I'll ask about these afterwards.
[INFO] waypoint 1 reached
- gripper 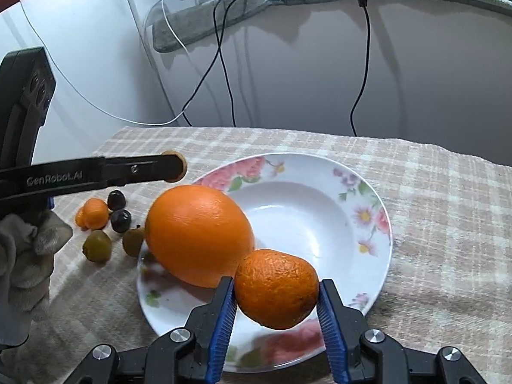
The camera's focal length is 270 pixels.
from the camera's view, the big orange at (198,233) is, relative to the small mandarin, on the left.
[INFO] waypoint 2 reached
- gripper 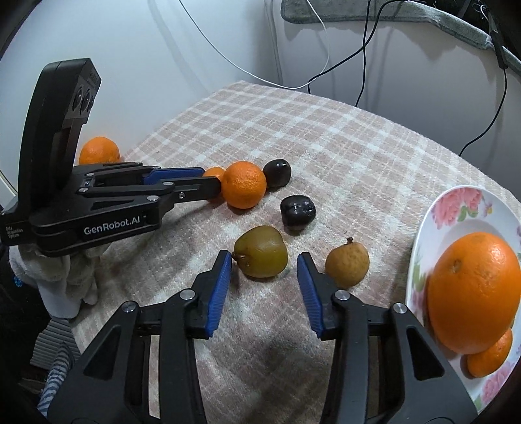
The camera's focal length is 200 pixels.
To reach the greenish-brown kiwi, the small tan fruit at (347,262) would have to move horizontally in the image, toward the left.
